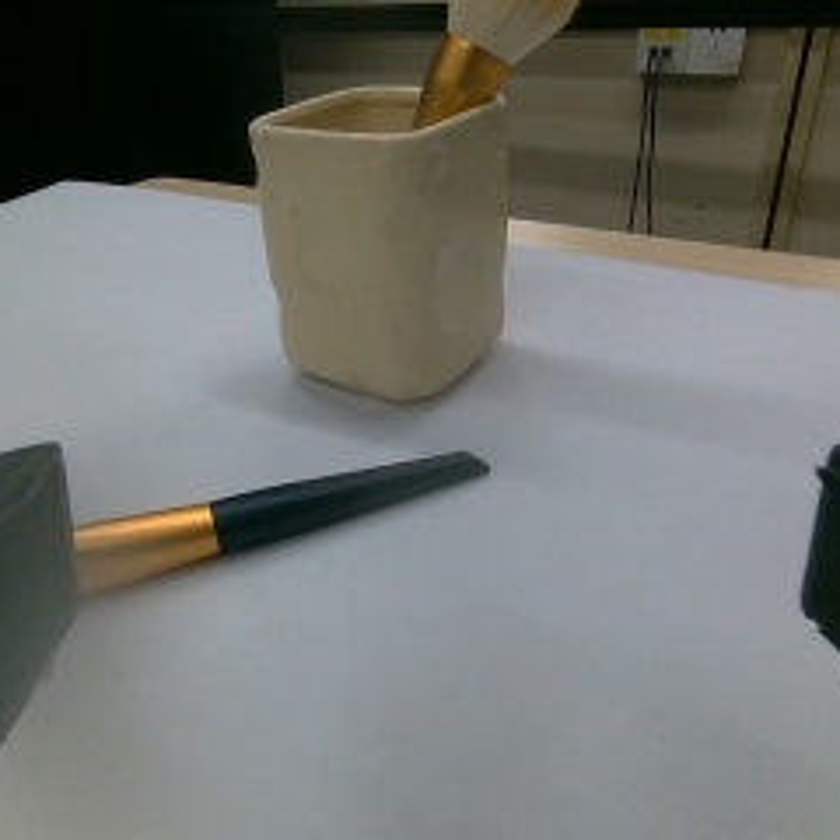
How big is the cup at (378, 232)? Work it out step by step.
True size ~ 13.6 cm
Edge pixels: (378, 85), (378, 397)
Apparent size = 397 - 85 = 312 px
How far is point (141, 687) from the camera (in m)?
0.20
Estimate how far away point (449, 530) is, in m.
0.25
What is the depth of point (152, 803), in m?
0.18
